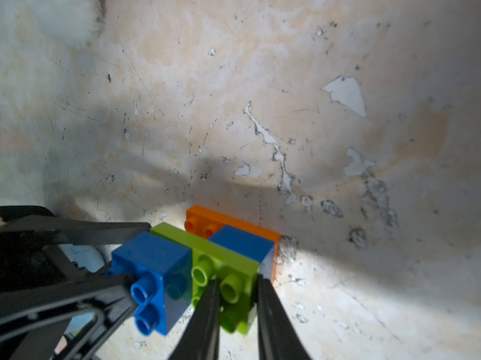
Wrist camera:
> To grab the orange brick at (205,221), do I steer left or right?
Aligning the TCP with the orange brick at (205,221) requires a shift to the left.
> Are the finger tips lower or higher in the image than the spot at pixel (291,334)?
In the image, the finger tips appear higher than the spot at pixel (291,334).
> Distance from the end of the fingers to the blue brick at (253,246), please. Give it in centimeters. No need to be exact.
The gap between the jaw tips and the blue brick at (253,246) is about 2 cm.
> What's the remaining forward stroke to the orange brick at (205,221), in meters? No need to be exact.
The forward distance from the fingertips along the tool axis to the orange brick at (205,221) is 0.04 m.
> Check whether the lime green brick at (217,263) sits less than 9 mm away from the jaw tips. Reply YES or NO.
NO
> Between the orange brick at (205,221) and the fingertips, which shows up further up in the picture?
In the picture, the orange brick at (205,221) appears further up.
